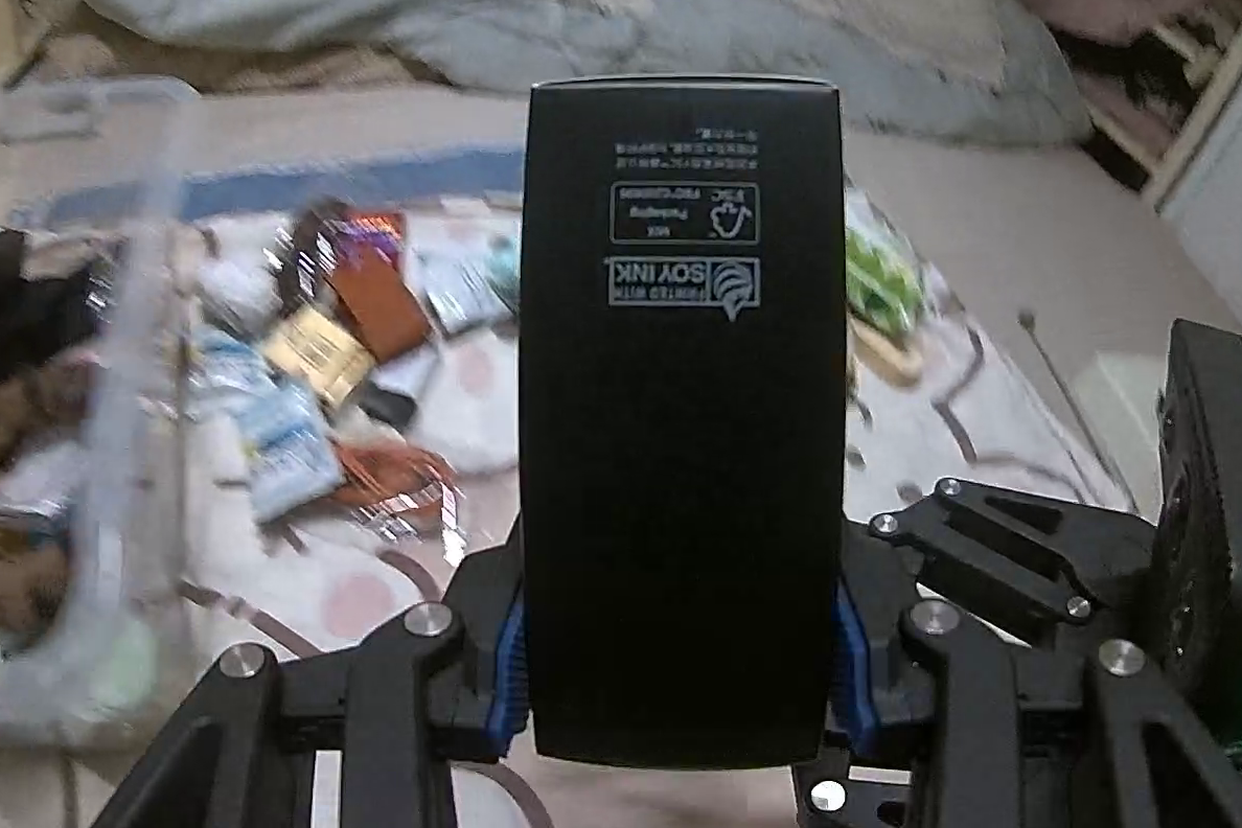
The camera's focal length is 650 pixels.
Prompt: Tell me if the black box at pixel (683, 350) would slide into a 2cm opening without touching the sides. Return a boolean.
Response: False

